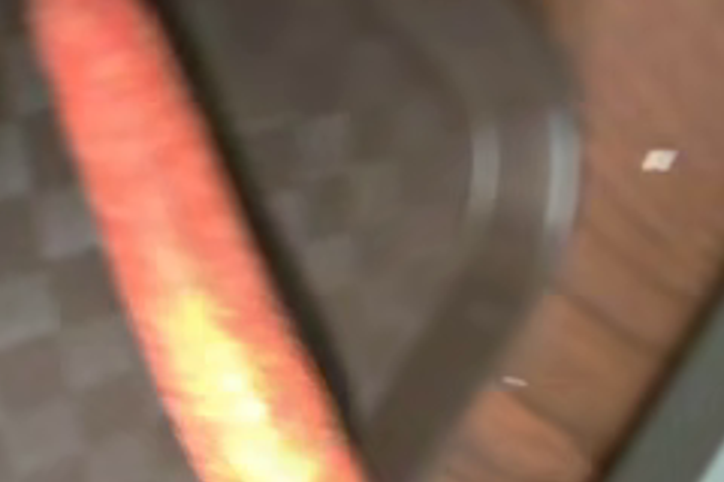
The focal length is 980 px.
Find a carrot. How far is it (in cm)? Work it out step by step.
Location: (233, 369)
Endpoints: (121, 292), (250, 233)
Apparent size = sqrt((250 - 121)^2 + (292 - 233)^2) = 142 px
True size: about 2.3 cm
Distance from the camera = focal length * true size / apparent size = 980 * 2.3 / 142 = 15.9 cm
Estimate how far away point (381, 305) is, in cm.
21.1
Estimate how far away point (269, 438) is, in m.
0.177
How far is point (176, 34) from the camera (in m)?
0.162
